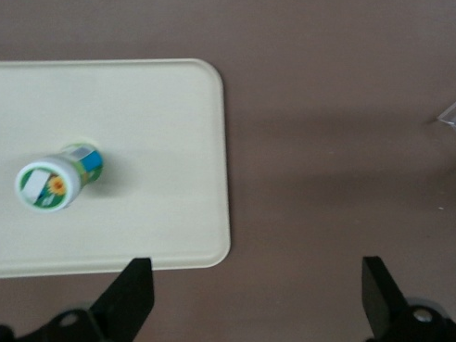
Prompt: Where does the tray at [156, 127] lie vertically with respect to the gripper's line of approach, according to the wrist camera? Tell me briefly.
Response: Estimate: 3 centimeters up.

Prompt: Still short of the tray at [156, 127] after the jaws advance 10 centimeters straight ahead? Reply YES or NO.
Response: YES

Prompt: To center the gripper on the tray at [156, 127], go left or right? Tell me briefly.
Response: Left, as far as I can tell.

